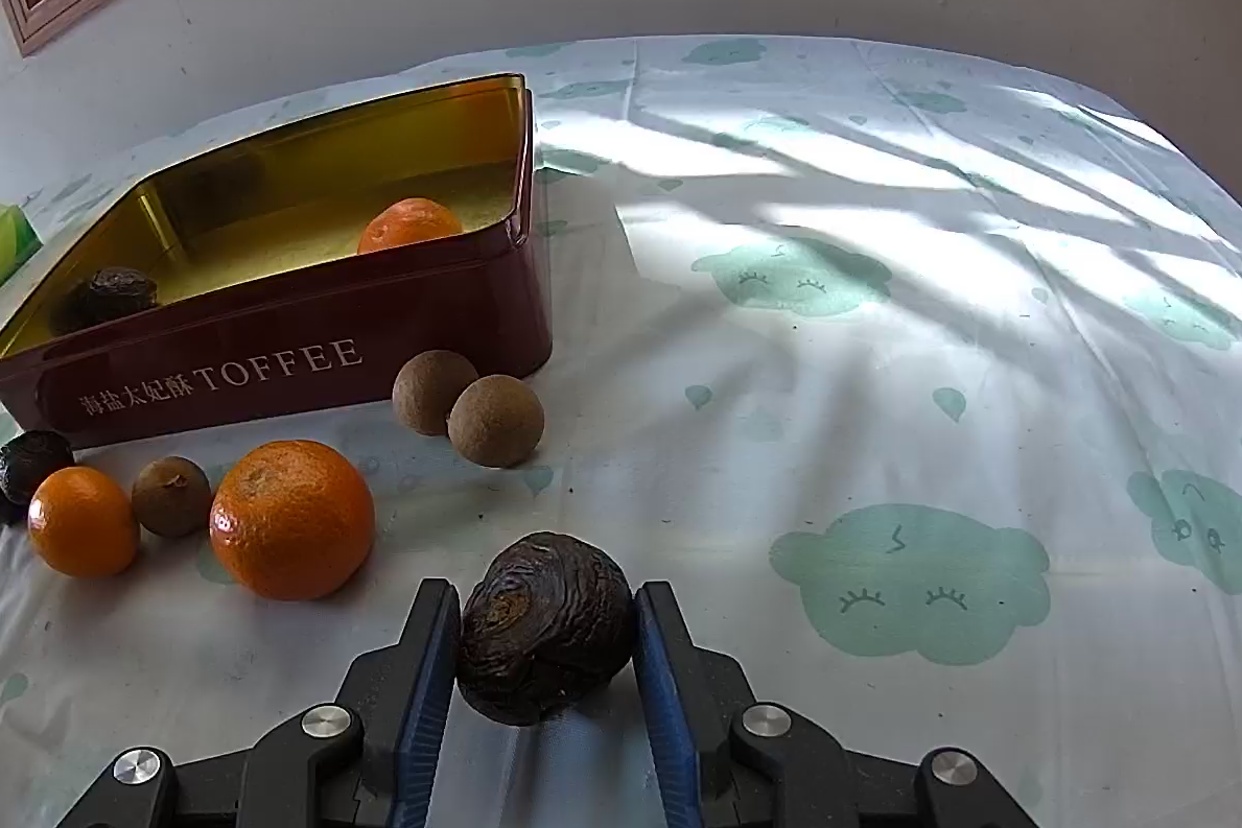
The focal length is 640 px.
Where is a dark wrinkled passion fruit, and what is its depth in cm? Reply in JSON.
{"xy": [552, 619], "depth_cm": 10.8}
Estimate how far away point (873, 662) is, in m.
0.117
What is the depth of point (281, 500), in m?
0.136
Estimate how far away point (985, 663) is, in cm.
10.9
